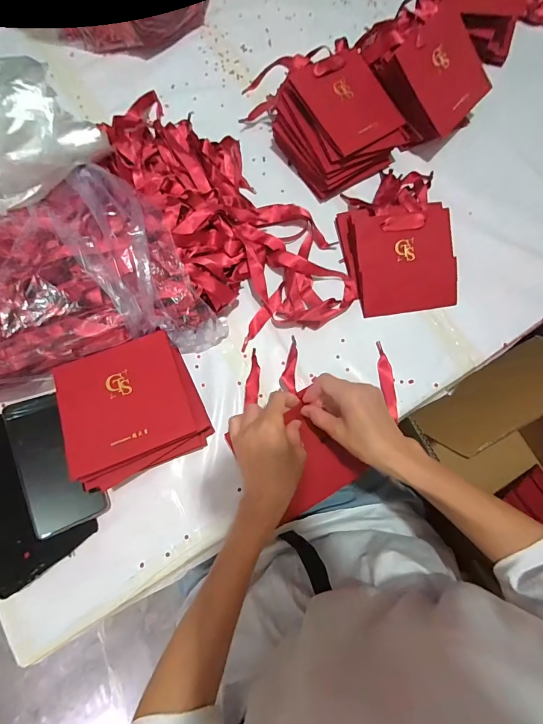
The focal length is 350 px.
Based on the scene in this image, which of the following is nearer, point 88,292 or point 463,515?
point 463,515

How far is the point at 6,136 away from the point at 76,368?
0.27 m

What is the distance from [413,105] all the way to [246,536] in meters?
0.63

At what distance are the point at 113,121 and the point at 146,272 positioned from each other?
1.141 ft

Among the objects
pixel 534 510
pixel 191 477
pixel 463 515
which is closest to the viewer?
pixel 463 515

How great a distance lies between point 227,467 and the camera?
1.480ft

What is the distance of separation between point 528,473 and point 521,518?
626 millimetres

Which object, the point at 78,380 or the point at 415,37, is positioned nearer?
the point at 78,380

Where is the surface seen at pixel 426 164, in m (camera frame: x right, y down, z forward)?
(0.256, -0.325, 0.579)

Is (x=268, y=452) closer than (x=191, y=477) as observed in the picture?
Yes

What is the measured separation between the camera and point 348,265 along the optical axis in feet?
1.73

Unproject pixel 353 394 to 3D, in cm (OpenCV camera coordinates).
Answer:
(8.8, 3.5, 37.4)

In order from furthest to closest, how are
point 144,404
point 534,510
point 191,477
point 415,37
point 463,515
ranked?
point 534,510, point 415,37, point 191,477, point 144,404, point 463,515

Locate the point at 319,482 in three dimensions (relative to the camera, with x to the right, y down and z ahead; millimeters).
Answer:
(68, 168, 490)

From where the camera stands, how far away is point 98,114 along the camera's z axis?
1.949 feet

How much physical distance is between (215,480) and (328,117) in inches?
20.72

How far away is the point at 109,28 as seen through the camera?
0.60m

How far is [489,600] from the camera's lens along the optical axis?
33.0 cm

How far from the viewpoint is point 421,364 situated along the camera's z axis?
19.56 inches

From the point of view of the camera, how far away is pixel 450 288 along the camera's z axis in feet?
1.67

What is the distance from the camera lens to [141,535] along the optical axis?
1.429 ft

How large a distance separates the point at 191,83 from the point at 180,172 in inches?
9.22

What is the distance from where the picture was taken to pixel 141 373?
1.379ft
